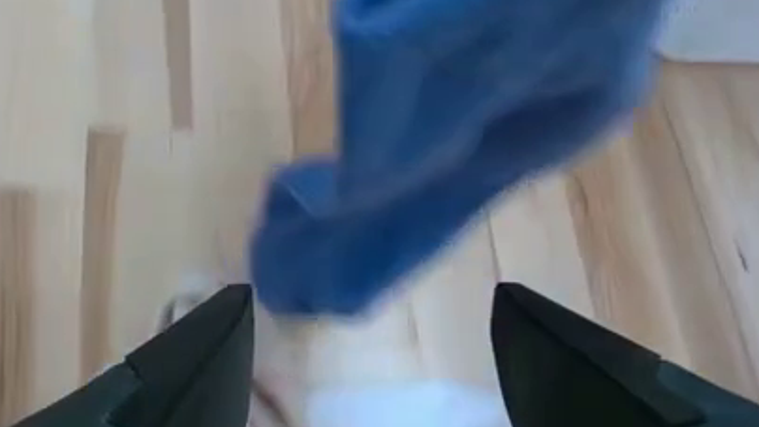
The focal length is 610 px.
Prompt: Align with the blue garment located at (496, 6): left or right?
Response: Hmm, right.

